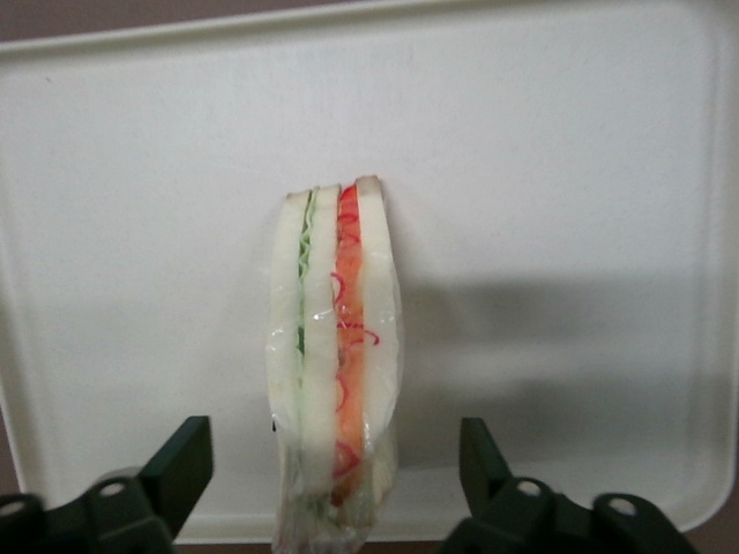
Work out how far the point at (50, 100) is from the camera's viewpoint. Use a full sentence.
The point at (50, 100) appears at a camera distance of 223 millimetres.

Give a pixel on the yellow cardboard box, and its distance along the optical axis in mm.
I can't spot any yellow cardboard box.

Any sandwich in view?
Yes

What's the z-distance of the point at (38, 133) from the camera? Use a full sentence.
From where the picture was taken, the point at (38, 133) is about 226 millimetres away.

What's the z-distance of the tray @ (579, 174) from the camera? Use a full sentence.
The tray @ (579, 174) is at a depth of 212 millimetres.

